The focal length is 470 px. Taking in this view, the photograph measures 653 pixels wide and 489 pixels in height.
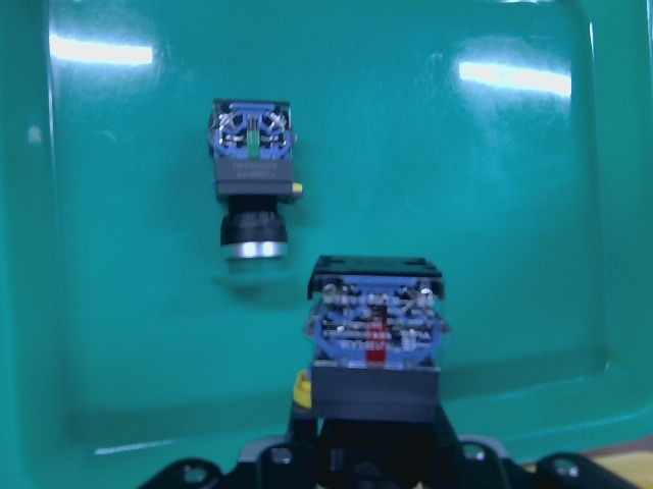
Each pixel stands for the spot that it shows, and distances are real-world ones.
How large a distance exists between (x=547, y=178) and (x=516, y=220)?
3.1cm

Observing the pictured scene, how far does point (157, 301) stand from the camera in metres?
0.220

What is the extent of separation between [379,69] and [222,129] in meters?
0.094

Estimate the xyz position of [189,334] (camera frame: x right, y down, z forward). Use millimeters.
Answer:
(-68, 44, 223)

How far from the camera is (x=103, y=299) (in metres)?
0.214

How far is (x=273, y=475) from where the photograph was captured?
10.5cm

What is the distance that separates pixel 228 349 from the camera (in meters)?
0.227

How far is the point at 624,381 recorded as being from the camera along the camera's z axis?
26.8cm

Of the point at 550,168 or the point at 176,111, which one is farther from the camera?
the point at 550,168

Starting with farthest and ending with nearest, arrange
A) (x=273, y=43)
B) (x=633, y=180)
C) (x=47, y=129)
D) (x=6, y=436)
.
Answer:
(x=633, y=180) > (x=273, y=43) > (x=47, y=129) > (x=6, y=436)

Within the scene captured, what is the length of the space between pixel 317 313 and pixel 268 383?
11.0 centimetres

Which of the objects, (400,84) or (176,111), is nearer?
(176,111)

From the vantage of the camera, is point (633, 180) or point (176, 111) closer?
point (176, 111)

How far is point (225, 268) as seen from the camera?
8.92 inches

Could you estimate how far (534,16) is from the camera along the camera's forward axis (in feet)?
0.859

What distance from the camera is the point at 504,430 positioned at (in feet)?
0.785

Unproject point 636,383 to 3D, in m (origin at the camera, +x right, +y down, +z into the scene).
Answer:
(0.171, 0.080, 0.264)

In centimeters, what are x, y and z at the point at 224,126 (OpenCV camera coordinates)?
(-4.5, -4.7, 19.5)

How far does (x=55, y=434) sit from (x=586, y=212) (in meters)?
0.288

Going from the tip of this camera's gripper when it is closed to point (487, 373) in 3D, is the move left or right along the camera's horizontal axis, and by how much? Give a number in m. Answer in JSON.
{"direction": "right", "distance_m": 0.073}

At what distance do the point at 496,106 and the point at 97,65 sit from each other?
0.201m

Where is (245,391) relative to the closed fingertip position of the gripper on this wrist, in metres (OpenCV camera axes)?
(-0.053, 0.013, 0.069)

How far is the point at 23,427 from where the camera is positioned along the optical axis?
0.186 m

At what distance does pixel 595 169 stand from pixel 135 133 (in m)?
0.248

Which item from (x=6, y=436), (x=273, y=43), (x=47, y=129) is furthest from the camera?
(x=273, y=43)

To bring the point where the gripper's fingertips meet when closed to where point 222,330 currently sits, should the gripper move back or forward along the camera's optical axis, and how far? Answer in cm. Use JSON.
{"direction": "forward", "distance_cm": 6.7}

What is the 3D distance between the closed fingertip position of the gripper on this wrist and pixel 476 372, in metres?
0.117
